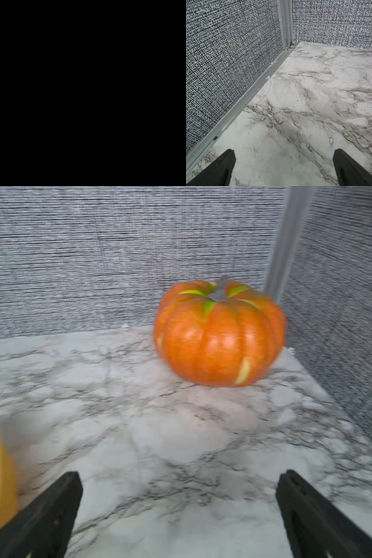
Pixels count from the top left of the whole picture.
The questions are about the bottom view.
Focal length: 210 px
Is the orange pumpkin seen at (x=217, y=337) left or right of the robot hand?
right

Tell me the distance from the viewpoint to the orange pumpkin seen at (x=217, y=337). [millimetres] Just the number.
289

